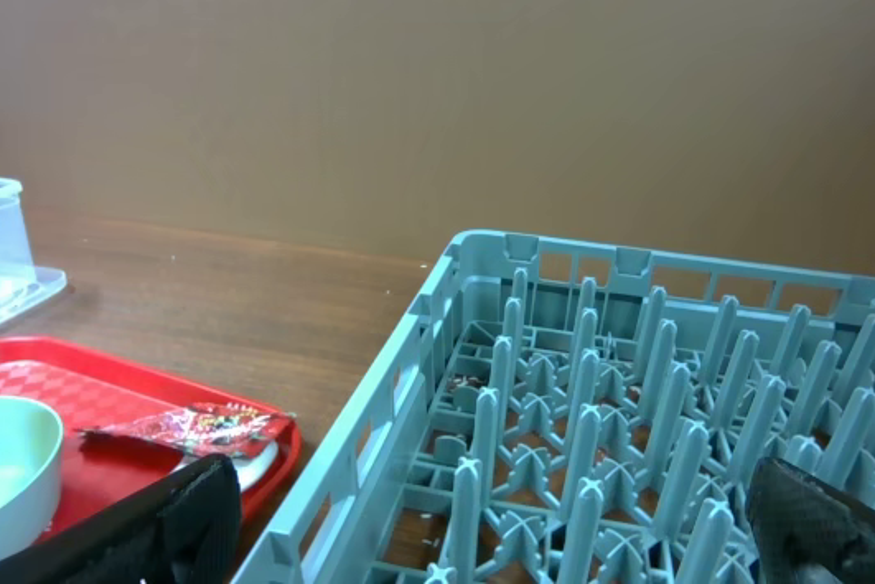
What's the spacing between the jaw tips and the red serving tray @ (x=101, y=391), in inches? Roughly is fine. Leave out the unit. 16
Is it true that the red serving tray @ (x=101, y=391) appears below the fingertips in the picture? no
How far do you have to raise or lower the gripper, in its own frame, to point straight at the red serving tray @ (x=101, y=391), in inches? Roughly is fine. 6 down
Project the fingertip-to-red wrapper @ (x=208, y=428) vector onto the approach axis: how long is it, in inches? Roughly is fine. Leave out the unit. 8
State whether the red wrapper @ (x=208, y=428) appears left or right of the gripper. left
